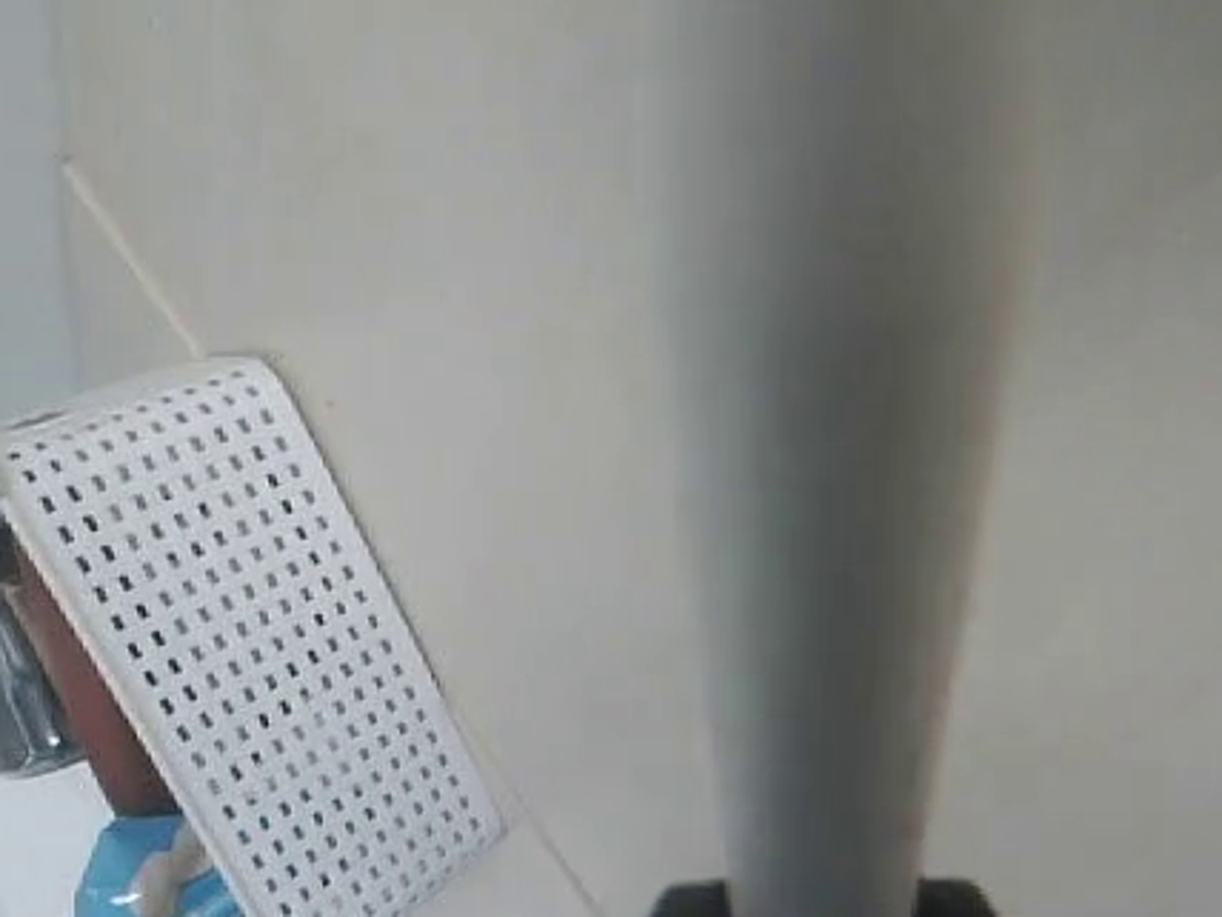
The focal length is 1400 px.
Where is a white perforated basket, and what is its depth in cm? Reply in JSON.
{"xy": [178, 515], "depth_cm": 43.2}
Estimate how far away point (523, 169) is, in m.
0.296
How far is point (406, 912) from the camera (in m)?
0.497
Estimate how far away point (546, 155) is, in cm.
28.8
